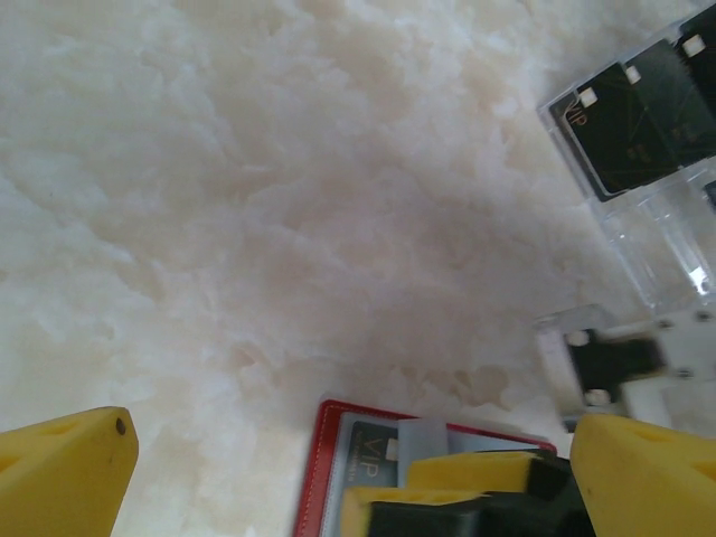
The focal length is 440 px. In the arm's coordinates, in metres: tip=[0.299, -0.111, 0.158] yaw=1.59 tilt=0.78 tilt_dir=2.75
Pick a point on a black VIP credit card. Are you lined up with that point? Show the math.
Black VIP credit card: pixel (657, 73)
Where the gripper would land if lowered vertically: (249, 402)
Offset right in the picture ≈ 0.251 m
Offset up in the picture ≈ 0.217 m
Picture right, in the arm's axes = (cos(yaw), sin(yaw)) = (cos(1.59), sin(1.59)) = (-0.019, 1.000)
Picture up, in the arm's axes = (-sin(yaw), cos(yaw)) = (-1.000, -0.019)
Move = offset right × picture right + offset up × picture up = 0.251 × (-0.019, 1.000) + 0.217 × (-1.000, -0.019) = (-0.222, 0.247) m
New position = tip + move = (0.299, -0.111) + (-0.222, 0.247) = (0.077, 0.136) m
Length of the move = √((-0.222)² + 0.247²) = 0.332 m
Lined up (within 0.02 m)? 0.332 ≥ 0.02, so no
